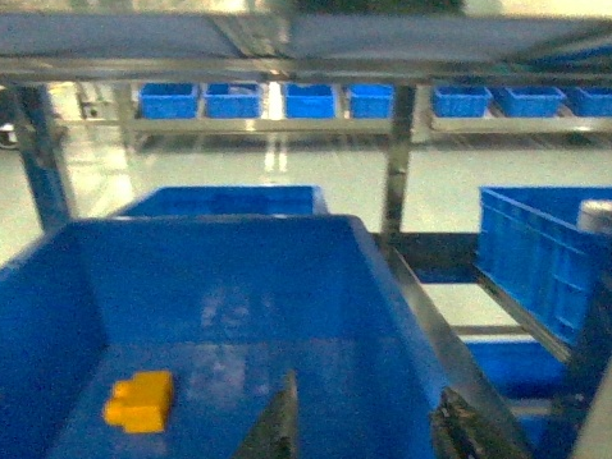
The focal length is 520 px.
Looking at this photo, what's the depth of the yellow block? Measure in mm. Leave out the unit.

512

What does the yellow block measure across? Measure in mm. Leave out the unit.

63

